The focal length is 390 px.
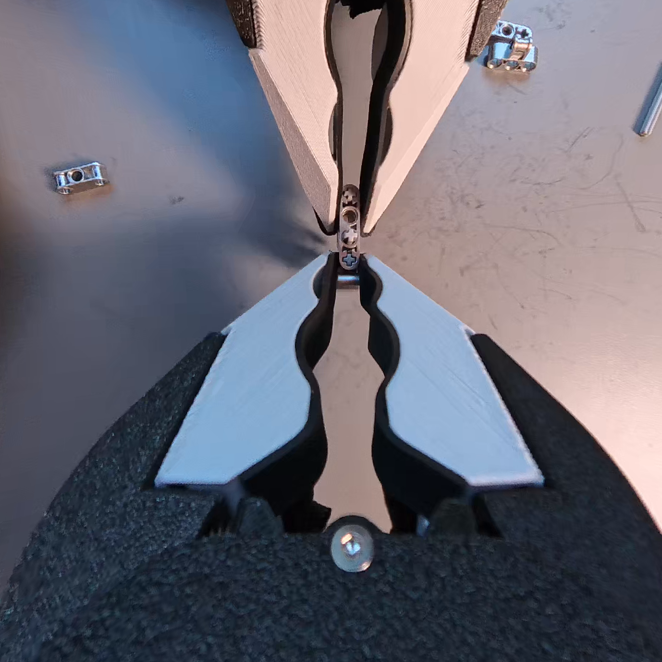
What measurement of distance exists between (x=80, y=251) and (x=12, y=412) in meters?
0.078

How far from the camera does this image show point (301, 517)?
0.598 ft

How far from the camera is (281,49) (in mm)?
101

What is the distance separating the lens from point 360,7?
0.126 meters

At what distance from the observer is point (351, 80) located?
0.578 feet

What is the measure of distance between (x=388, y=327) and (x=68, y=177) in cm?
16.8

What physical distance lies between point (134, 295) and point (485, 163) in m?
0.176

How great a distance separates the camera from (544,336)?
6.94 inches

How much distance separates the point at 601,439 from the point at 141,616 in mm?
196

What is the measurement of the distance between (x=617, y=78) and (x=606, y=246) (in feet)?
0.275

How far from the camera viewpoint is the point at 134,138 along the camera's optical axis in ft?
0.593

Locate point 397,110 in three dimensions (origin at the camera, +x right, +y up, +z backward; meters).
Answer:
(0.021, 0.068, -0.113)

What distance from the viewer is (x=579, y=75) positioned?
0.172 meters

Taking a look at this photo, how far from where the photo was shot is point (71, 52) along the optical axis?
0.180 metres

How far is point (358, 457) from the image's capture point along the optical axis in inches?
7.12

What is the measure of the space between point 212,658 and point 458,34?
0.141 meters

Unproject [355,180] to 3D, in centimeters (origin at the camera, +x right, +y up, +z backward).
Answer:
(1.3, 7.2, -17.6)

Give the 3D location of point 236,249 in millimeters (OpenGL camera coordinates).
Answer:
(-43, 39, -181)
